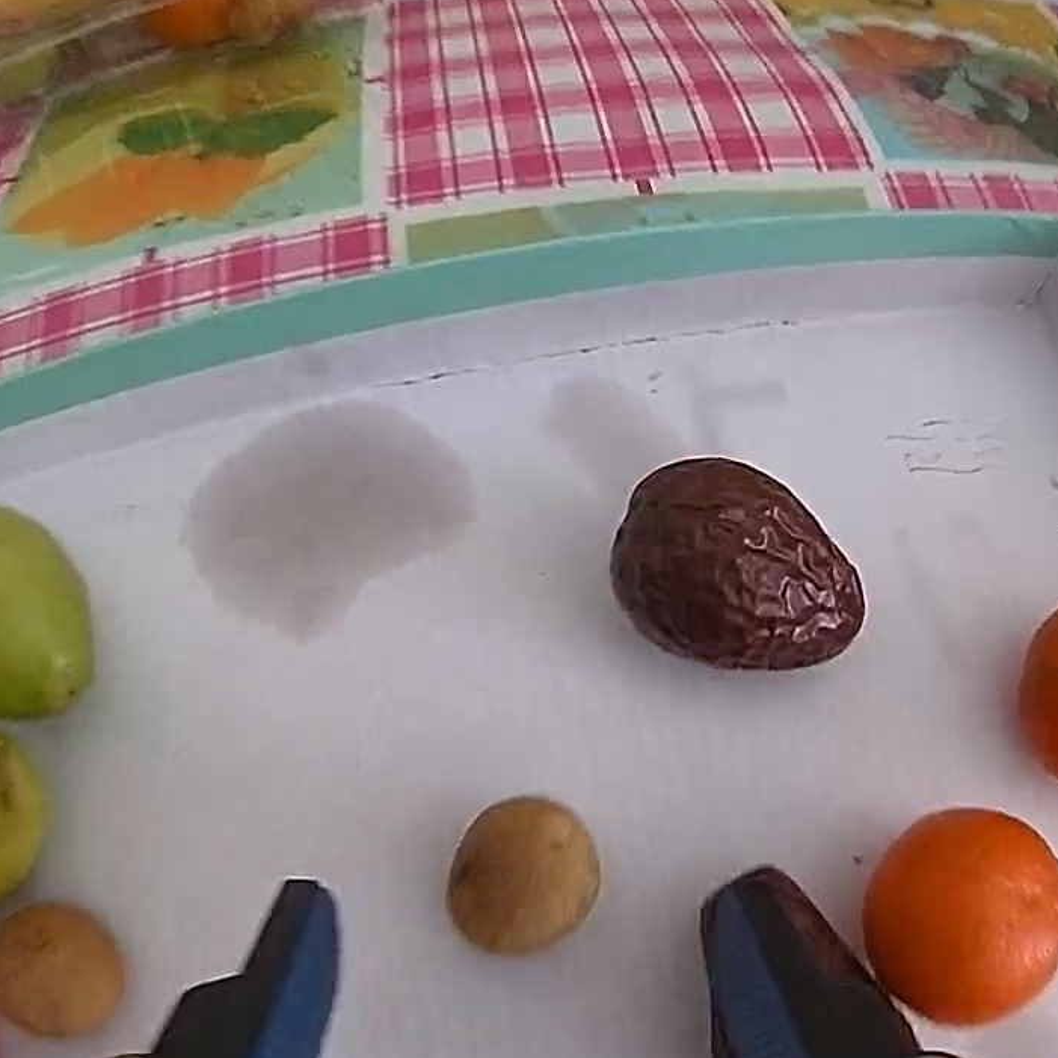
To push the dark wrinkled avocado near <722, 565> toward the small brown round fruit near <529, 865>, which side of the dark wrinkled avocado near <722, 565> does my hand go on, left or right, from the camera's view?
Right

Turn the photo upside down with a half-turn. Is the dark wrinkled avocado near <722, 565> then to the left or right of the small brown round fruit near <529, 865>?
Left

